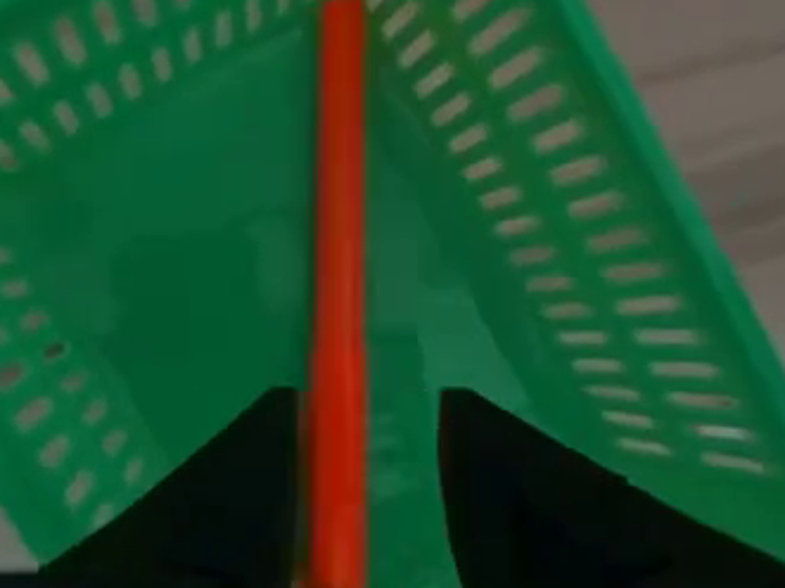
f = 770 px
State the lateral offset of the red pen located at x=340, y=311 with respect to the gripper tips.
Answer: Left: 0.005 m
What is the depth gap between the gripper fingertips and the red pen located at x=340, y=311, along the approach direction only?
Answer: 0.032 m
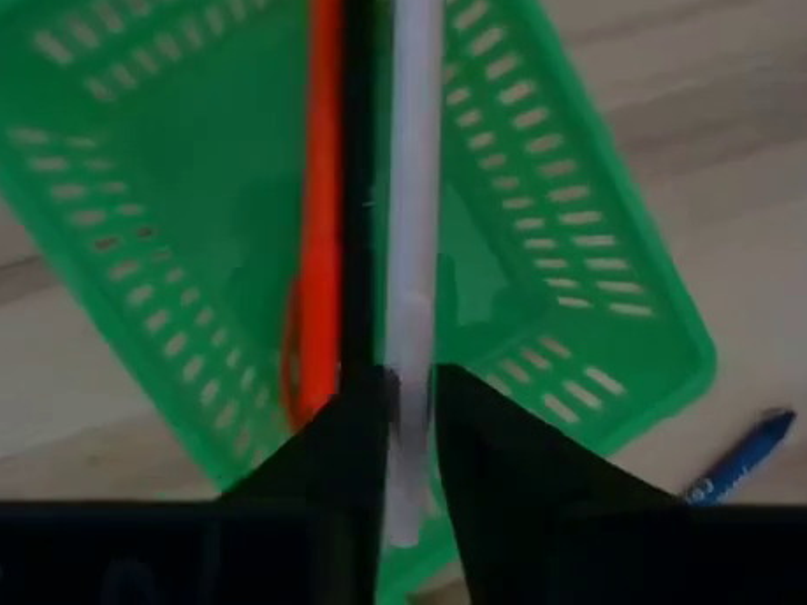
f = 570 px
State the lateral offset of the pale grey-white pen located at x=414, y=236 with respect to the gripper tips.
Answer: Left: 0.002 m
What is the depth gap between the gripper fingertips and the green bin located at x=64, y=166, along the approach direction only?
Answer: 0.039 m
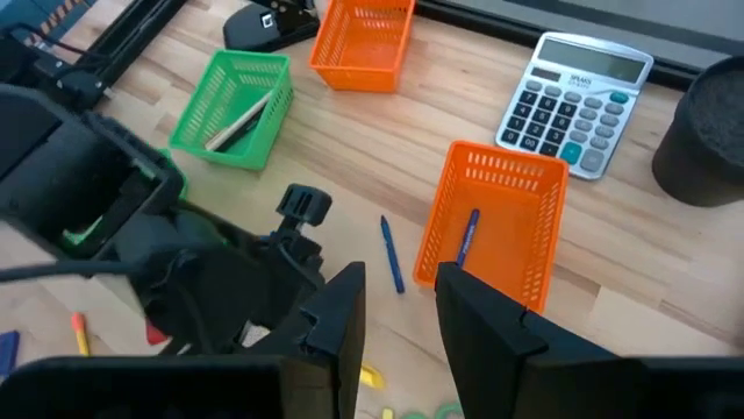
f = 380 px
State the lateral offset of the blue pen located at x=467, y=238 with respect to the gripper tips.
Answer: Right: 0.092 m
What is the depth gap between the gripper fingertips and the blue pen located at x=467, y=238, along the approach direction only?
Answer: 0.265 m
